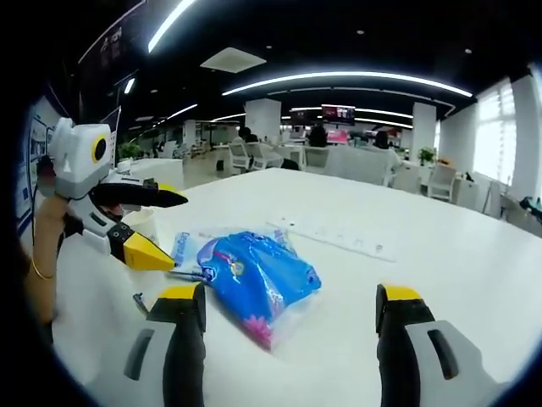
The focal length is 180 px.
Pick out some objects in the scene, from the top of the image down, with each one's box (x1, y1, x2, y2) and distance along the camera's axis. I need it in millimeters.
1. wall-mounted screen: [322, 104, 355, 125], 3091 mm
2. white office chair: [158, 141, 176, 159], 2219 mm
3. white office chair: [229, 142, 250, 172], 3466 mm
4. white office chair: [246, 142, 282, 170], 3168 mm
5. white office chair: [324, 146, 389, 186], 1338 mm
6. green potted plant: [418, 147, 436, 166], 2502 mm
7. white office chair: [304, 147, 329, 174], 2178 mm
8. white office chair: [392, 162, 420, 194], 2380 mm
9. white cup: [122, 208, 158, 245], 220 mm
10. white power strip: [268, 217, 396, 262], 363 mm
11. blue plastic package: [197, 231, 322, 349], 172 mm

